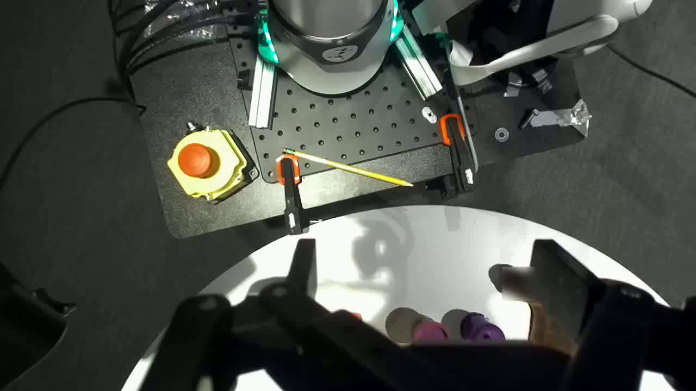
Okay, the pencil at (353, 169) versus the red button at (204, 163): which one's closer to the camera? the red button
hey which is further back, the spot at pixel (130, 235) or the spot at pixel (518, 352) the spot at pixel (130, 235)
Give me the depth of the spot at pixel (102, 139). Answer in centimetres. 135.0 centimeters
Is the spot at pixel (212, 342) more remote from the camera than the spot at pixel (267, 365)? no
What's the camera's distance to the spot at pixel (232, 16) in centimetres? 53.2 centimeters
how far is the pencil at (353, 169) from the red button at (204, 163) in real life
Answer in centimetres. 18.8 centimeters
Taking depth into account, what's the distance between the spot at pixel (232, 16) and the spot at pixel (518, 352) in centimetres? 55.5 centimeters
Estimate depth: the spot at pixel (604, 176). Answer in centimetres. 130.4 centimeters
